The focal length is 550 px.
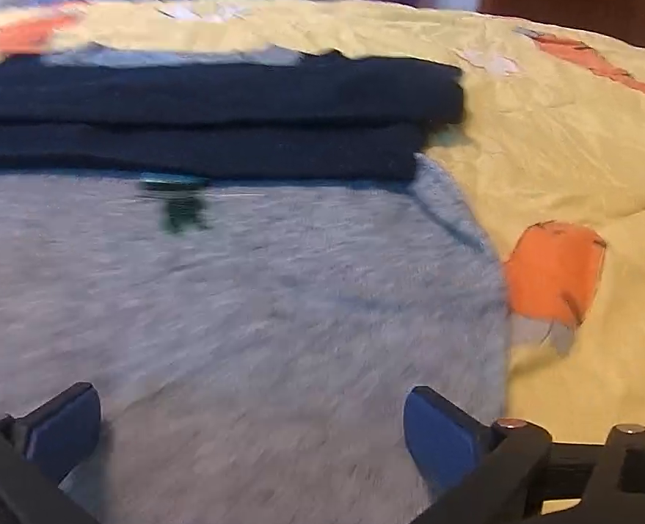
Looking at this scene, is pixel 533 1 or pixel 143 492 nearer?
pixel 143 492

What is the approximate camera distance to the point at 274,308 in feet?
0.613

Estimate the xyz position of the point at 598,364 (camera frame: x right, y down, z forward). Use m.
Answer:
(0.100, 0.036, 0.177)

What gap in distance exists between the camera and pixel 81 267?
0.196 m

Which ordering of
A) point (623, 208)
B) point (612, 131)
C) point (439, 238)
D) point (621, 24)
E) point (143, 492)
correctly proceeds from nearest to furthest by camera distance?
point (143, 492) < point (439, 238) < point (623, 208) < point (612, 131) < point (621, 24)

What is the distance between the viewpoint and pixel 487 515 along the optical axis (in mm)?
66

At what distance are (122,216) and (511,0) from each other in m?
2.225

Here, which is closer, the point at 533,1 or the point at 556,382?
the point at 556,382

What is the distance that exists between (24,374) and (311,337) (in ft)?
0.309

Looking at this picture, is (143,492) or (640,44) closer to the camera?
(143,492)

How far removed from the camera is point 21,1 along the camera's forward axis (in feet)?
2.398

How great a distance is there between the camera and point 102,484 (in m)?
0.128

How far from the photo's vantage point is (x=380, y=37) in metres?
0.459

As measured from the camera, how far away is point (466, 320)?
187mm

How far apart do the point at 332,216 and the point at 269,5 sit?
0.429 m

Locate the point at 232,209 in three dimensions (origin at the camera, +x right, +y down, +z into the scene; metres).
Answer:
(-0.039, -0.023, 0.235)

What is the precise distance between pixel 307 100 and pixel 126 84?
11.6 centimetres

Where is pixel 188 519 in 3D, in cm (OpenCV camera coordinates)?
(-3.2, 6.5, 12.4)

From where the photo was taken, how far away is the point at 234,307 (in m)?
0.186

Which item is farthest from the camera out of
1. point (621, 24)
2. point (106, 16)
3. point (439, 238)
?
point (621, 24)

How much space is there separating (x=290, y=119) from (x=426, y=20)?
348 mm

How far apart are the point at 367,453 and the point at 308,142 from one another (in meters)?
0.180

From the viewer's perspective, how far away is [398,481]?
13.9cm
